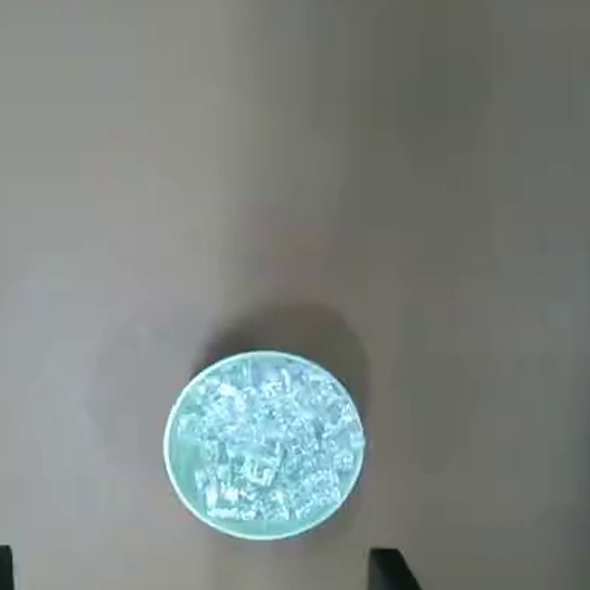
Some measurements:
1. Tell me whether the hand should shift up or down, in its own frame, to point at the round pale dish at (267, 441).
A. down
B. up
A.
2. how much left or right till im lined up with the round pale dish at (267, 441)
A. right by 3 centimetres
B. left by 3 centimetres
A.
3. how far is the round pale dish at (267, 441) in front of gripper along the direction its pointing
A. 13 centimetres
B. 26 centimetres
B.
